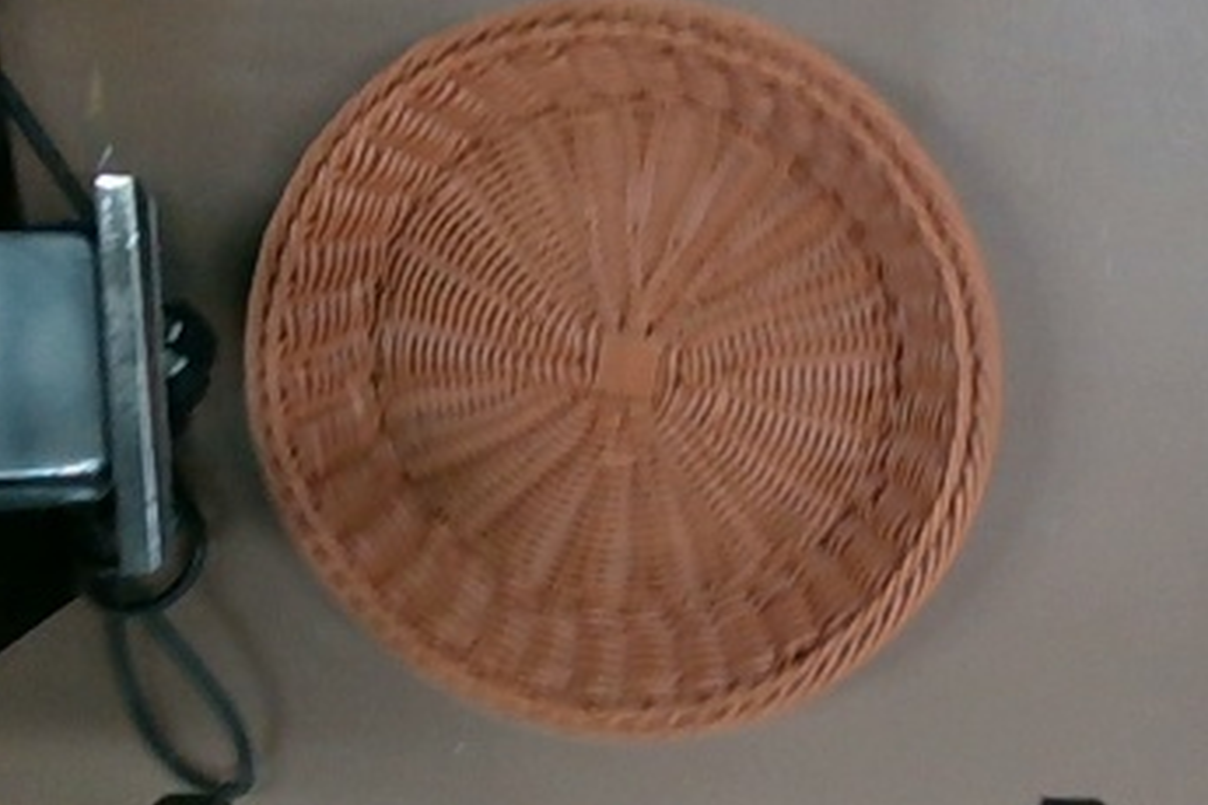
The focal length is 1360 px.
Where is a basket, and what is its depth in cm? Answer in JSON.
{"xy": [625, 362], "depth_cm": 55.6}
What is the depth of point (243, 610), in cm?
60.9
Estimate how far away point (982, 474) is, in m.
0.519
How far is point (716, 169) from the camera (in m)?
0.538
